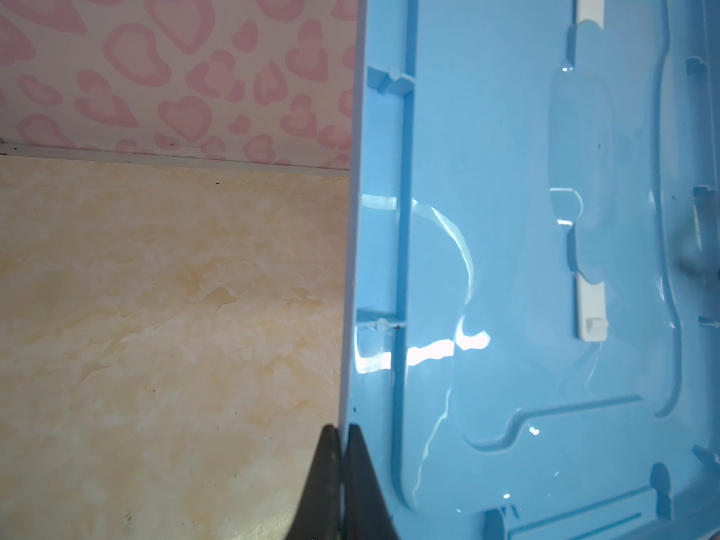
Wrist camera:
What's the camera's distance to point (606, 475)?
roughly 154 mm
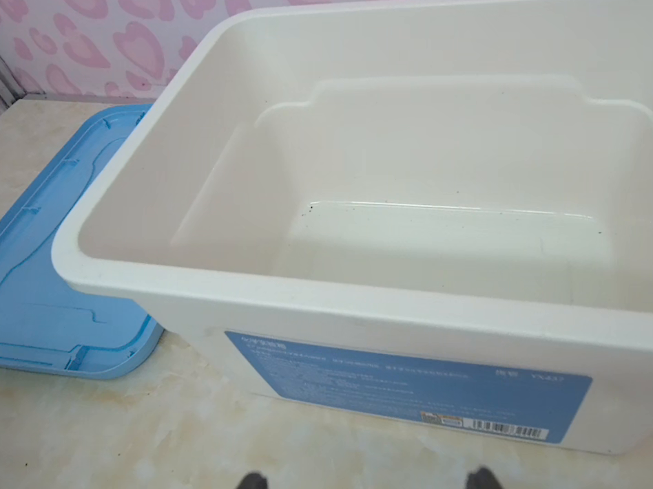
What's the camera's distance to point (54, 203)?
roughly 545 mm
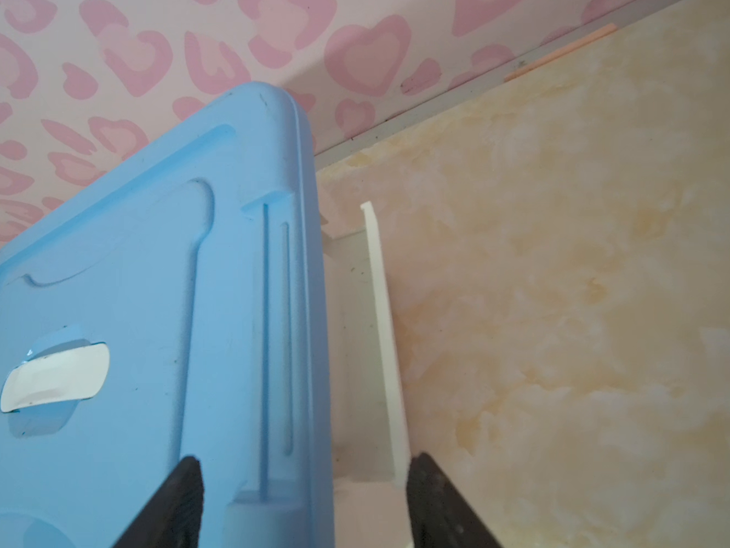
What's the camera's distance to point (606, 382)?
roughly 237 mm
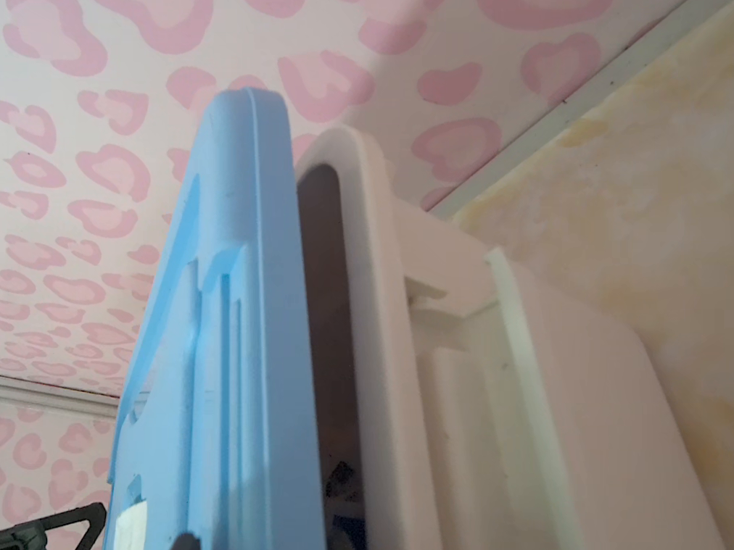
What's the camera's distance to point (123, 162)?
roughly 364 mm
